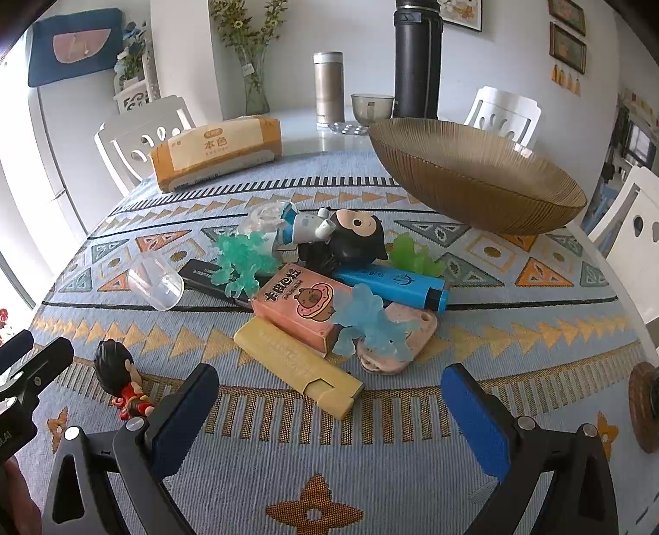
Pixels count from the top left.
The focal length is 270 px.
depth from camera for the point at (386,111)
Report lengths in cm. 52.9 centimeters
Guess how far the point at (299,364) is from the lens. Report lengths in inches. 5.1 inches
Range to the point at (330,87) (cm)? 50.8 centimeters
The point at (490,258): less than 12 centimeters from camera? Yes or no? no
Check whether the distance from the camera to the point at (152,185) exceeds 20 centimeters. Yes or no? yes
